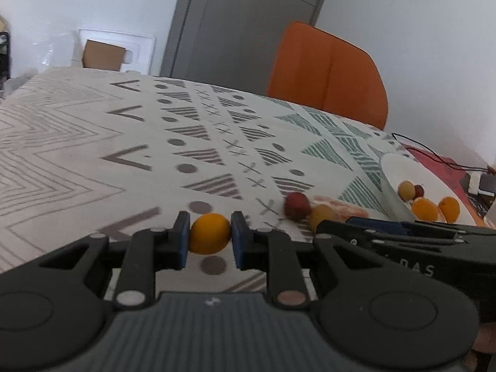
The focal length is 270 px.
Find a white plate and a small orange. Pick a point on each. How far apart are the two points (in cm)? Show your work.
White plate: pixel (398, 168), depth ~ 33.0 cm
Small orange: pixel (211, 230), depth ~ 12.7 cm
Offset across the image ~ 26.9 cm
Depth offset = 33.0 - 12.7 = 20.3 cm
Distance = sqrt(offset across the image**2 + depth offset**2) = sqrt(26.9**2 + 20.3**2) = 33.7 cm
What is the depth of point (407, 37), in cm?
89.3
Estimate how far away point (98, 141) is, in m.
0.239
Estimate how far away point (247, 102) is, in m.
0.423
